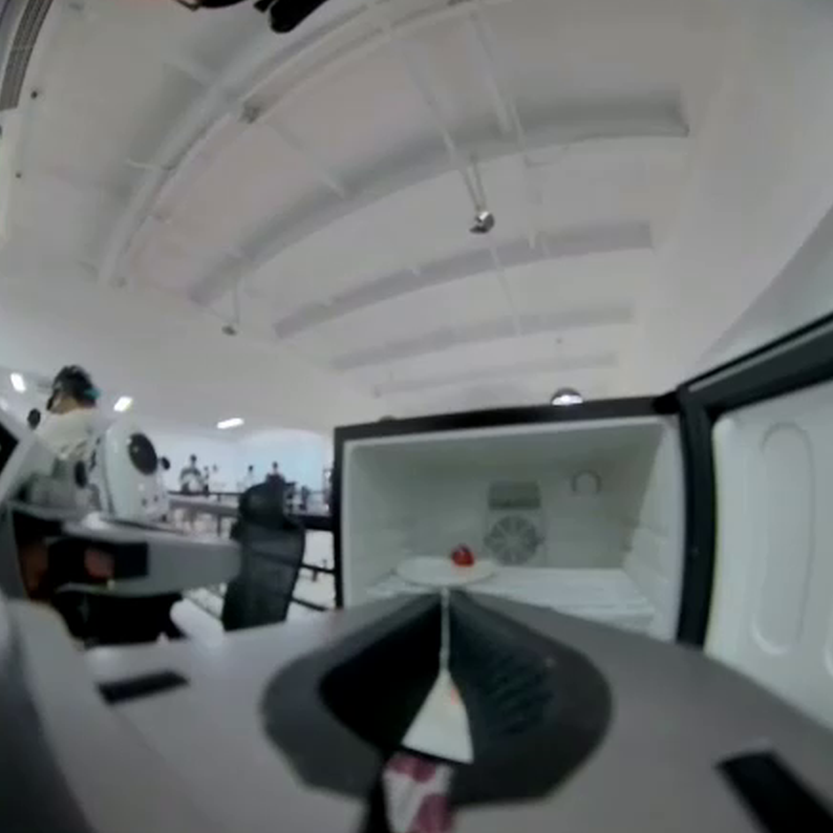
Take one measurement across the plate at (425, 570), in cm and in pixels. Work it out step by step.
True size ~ 14.7 cm
Edges: (396, 572), (495, 572)
Size in the image = 495 - 396 = 99 px
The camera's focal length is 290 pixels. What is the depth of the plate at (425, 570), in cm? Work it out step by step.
Depth = focal length * true size / size in the image = 290 * 14.7 / 99 = 43.1 cm
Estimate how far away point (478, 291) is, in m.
3.17
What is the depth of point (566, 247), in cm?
255.2
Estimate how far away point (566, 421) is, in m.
0.26
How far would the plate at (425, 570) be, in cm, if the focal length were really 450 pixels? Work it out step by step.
Depth = focal length * true size / size in the image = 450 * 14.7 / 99 = 66.8 cm
